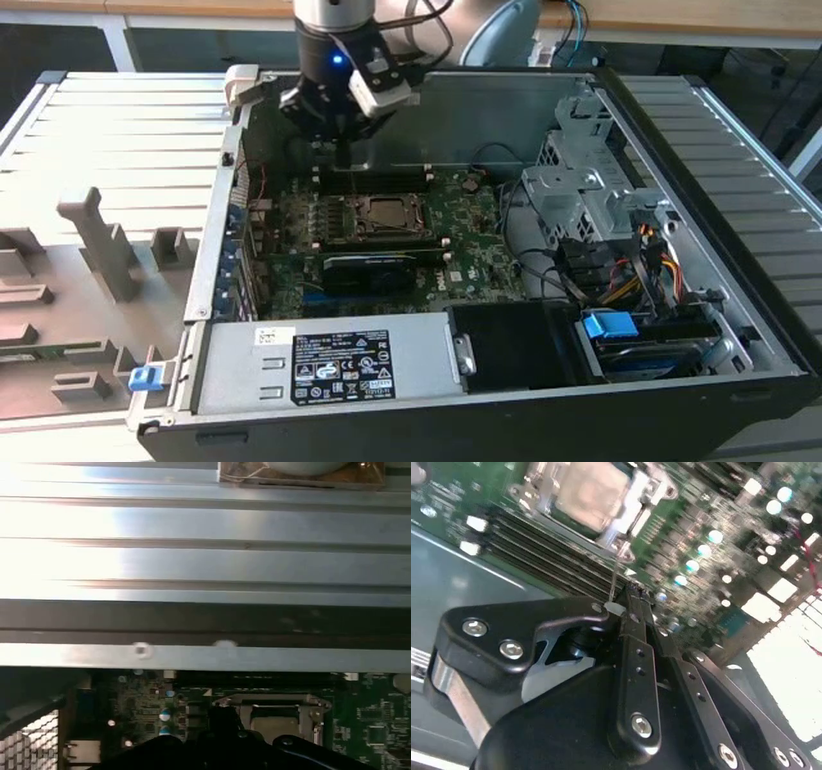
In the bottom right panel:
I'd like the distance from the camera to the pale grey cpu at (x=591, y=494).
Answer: 17.2 centimeters
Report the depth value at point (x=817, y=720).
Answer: 13.8 centimeters
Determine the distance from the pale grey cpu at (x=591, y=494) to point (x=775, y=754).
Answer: 16.9 centimeters
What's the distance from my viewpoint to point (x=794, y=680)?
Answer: 15.8 centimeters
